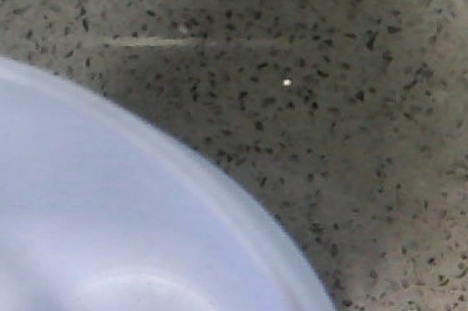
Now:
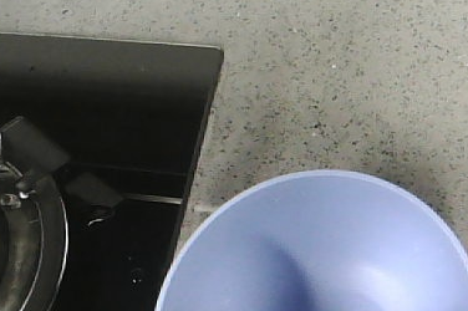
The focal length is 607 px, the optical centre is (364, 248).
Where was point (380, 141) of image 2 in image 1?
out of view
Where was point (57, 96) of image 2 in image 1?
out of view
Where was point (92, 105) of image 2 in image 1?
out of view
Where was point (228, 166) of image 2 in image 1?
out of view
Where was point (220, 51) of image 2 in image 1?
out of view
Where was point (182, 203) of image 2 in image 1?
out of view
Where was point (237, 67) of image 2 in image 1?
out of view
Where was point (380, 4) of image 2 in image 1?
out of view
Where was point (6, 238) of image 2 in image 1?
out of view
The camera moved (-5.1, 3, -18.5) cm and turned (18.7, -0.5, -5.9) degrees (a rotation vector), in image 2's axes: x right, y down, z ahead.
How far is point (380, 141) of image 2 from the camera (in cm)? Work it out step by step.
Same point in image 1: out of view, so can't triangulate
Depth by eye ≈ 37.3 cm
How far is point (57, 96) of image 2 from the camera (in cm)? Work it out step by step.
Same point in image 1: out of view, so can't triangulate
Depth by eye ≈ 40.8 cm
